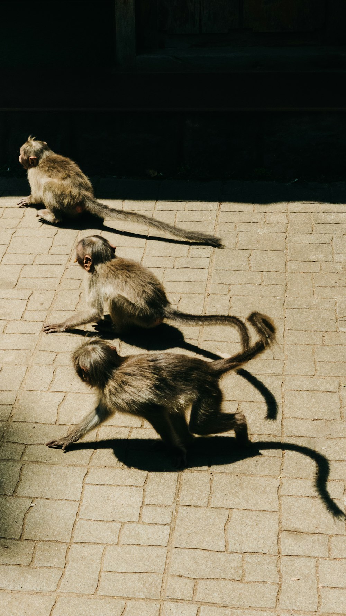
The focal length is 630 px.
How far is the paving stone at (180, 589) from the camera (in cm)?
432.0
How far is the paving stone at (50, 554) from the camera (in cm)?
455.1
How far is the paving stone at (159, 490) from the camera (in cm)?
500.0
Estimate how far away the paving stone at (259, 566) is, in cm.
441.8
